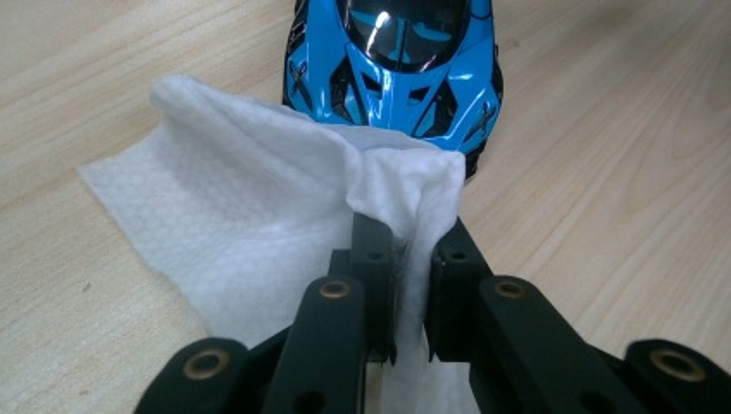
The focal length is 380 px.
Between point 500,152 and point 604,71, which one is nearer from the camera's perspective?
point 500,152

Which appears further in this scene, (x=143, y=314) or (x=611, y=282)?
(x=611, y=282)

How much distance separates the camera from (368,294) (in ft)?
0.227

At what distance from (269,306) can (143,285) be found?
38mm

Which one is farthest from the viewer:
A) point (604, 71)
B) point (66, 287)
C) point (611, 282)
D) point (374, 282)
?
point (604, 71)

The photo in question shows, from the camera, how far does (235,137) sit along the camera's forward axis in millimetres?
87

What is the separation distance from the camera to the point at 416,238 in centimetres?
7.9

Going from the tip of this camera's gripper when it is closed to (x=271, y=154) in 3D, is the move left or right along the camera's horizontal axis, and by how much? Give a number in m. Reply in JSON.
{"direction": "left", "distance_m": 0.032}

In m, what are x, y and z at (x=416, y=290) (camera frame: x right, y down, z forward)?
(0.010, 0.017, 0.077)

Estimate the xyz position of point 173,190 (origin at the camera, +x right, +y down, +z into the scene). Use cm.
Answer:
(-4.9, -0.4, 9.5)

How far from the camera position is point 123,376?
9.0 centimetres

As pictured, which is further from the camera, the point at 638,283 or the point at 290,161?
the point at 638,283

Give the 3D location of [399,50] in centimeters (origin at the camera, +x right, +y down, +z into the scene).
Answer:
(1.0, -4.8, 11.4)

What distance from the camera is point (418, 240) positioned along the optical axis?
0.078 m

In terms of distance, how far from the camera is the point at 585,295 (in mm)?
124

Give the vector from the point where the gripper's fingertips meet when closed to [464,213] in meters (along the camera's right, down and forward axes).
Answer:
(0.023, -0.006, 0.012)

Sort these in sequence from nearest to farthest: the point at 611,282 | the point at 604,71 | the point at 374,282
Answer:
the point at 374,282, the point at 611,282, the point at 604,71

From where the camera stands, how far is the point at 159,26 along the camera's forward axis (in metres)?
0.127

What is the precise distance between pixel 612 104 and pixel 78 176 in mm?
198

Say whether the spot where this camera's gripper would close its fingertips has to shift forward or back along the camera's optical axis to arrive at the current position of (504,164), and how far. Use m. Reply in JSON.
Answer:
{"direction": "forward", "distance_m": 0.022}

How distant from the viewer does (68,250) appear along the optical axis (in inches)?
3.82

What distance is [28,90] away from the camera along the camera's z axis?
110mm

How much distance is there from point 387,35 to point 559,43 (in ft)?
0.321

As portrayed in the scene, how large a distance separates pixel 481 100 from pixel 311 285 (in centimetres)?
7.9

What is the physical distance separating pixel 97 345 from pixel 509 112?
0.151m

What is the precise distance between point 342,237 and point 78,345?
0.227 feet

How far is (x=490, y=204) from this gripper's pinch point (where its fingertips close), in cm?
3.7
